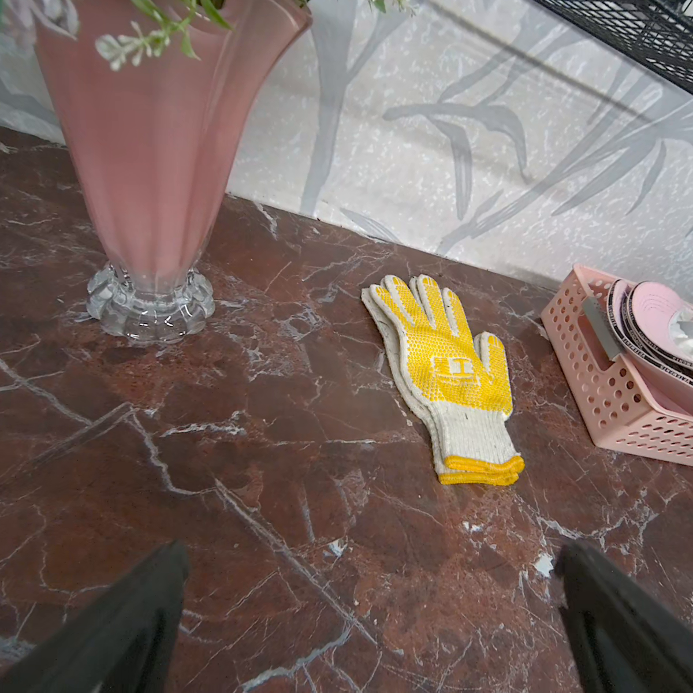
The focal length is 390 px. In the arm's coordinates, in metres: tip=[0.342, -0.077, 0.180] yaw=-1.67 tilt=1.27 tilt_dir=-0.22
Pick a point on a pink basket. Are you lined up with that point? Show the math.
Pink basket: at (629, 424)
Going straight down, the gripper lands at: (258, 666)
Gap right in the picture ≈ 0.318 m
Gap up in the picture ≈ 0.184 m
Picture right, in the arm's axes = (cos(yaw), sin(yaw)) = (cos(-1.67), sin(-1.67)) = (-0.099, -0.995)
Picture up, in the arm's axes = (-sin(yaw), cos(yaw)) = (0.995, -0.099)
Move = gap right · picture right + gap up · picture up = 0.318 · (-0.099, -0.995) + 0.184 · (0.995, -0.099) = (0.152, -0.335) m
Goal = tip + move = (0.342, -0.077) + (0.152, -0.335) = (0.494, -0.412) m
Distance to move = √(0.152² + (-0.335)²) = 0.368 m
Lined up (within 0.02 m)? 0.368 ≥ 0.02, so no
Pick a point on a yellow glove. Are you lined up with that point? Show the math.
Yellow glove: at (452, 367)
Going straight down, the gripper lands at: (258, 666)
Gap right in the picture ≈ 0.146 m
Gap up in the picture ≈ 0.230 m
Picture right, in the arm's axes = (cos(yaw), sin(yaw)) = (cos(-1.67), sin(-1.67)) = (-0.099, -0.995)
Picture up, in the arm's axes = (-sin(yaw), cos(yaw)) = (0.995, -0.099)
Move = gap right · picture right + gap up · picture up = 0.146 · (-0.099, -0.995) + 0.230 · (0.995, -0.099) = (0.214, -0.168) m
Goal = tip + move = (0.342, -0.077) + (0.214, -0.168) = (0.556, -0.245) m
Distance to move = √(0.214² + (-0.168)²) = 0.272 m
Lined up (within 0.02 m)? 0.272 ≥ 0.02, so no
